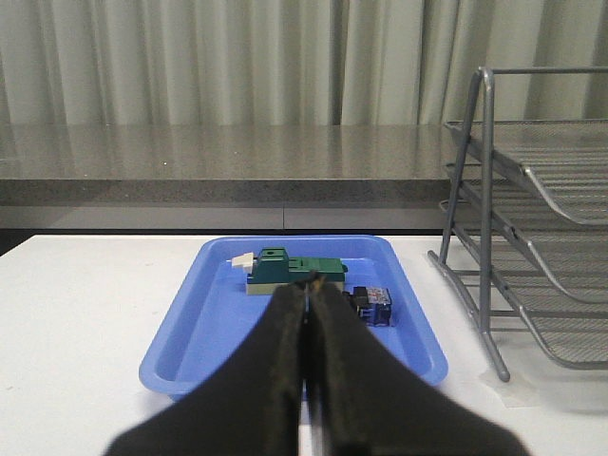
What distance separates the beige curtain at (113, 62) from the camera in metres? 1.248
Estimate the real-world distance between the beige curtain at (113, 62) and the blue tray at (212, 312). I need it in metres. 0.967
